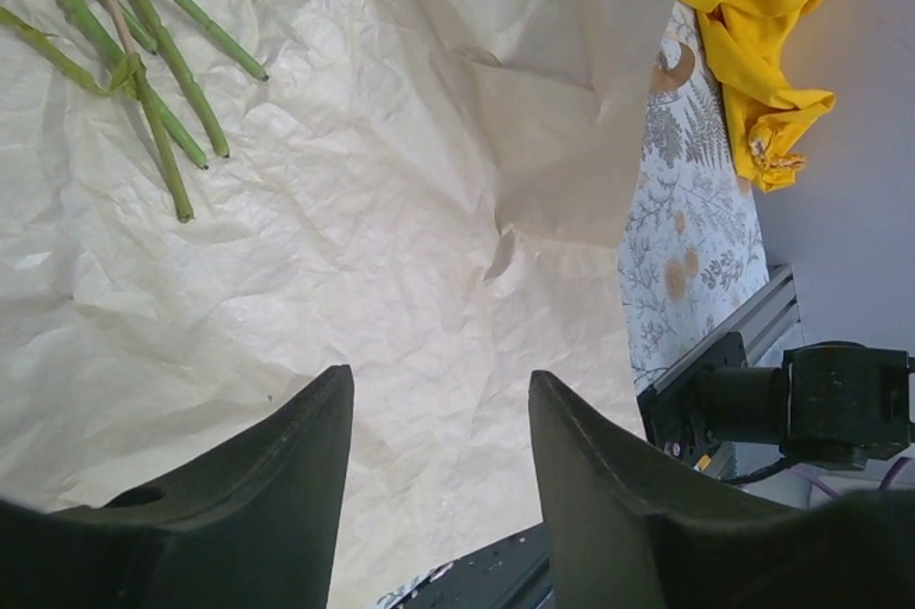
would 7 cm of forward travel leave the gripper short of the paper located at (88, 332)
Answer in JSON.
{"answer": false}
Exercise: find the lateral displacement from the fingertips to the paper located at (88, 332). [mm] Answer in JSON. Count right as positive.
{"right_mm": -117}
